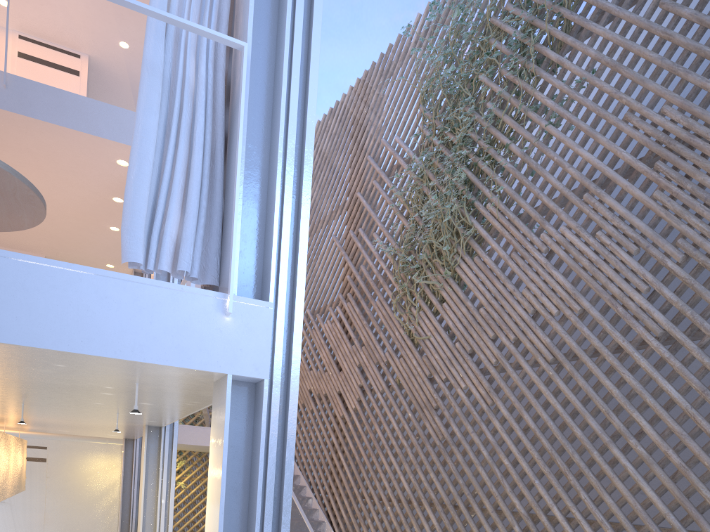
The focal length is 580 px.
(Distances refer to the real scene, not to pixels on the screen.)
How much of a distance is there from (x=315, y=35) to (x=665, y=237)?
5.71 feet

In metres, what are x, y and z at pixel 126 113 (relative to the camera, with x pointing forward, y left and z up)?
(3.26, 1.10, 0.67)

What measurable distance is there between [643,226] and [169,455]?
7.83 ft

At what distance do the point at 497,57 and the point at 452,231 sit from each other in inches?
36.5

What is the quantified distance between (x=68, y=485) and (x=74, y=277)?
5674 mm

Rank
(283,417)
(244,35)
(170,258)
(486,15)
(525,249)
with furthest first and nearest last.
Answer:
(486,15) → (525,249) → (244,35) → (170,258) → (283,417)

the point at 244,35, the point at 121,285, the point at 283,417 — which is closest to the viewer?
the point at 121,285

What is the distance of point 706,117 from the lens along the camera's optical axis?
253 cm

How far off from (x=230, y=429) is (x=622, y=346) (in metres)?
1.85

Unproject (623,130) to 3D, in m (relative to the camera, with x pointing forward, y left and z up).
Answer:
(2.86, -1.14, 0.53)

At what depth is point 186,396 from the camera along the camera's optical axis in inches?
64.3

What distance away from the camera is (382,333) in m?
4.12

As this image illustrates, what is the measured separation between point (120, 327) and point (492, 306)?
2.41m

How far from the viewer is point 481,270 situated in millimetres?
3399

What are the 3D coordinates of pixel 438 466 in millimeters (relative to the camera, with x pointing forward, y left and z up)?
(3220, -490, -1103)

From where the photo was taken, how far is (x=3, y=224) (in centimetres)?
191

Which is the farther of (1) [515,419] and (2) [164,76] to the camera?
(1) [515,419]

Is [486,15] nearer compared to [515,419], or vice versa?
[515,419]

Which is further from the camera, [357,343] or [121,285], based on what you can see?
[357,343]

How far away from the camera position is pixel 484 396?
307cm

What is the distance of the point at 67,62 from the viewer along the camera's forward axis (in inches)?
181

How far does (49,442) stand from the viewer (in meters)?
5.84

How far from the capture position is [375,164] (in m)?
4.74
